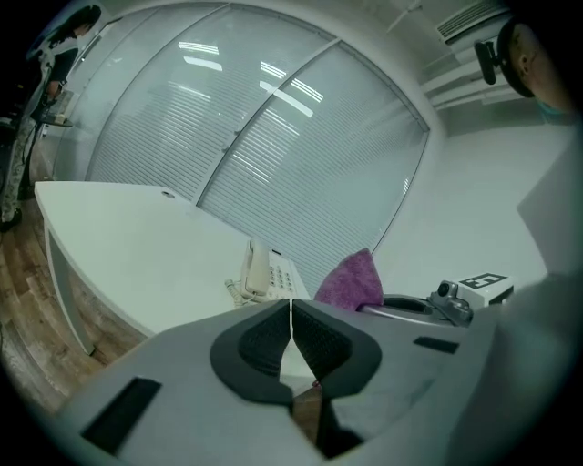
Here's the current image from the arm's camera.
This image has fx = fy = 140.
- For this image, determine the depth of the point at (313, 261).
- 33.0 in
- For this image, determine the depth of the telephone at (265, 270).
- 12.6 in
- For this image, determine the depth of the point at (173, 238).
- 12.0 in
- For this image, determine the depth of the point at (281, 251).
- 31.1 in
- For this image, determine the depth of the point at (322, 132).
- 26.4 in
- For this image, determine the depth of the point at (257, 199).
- 27.8 in
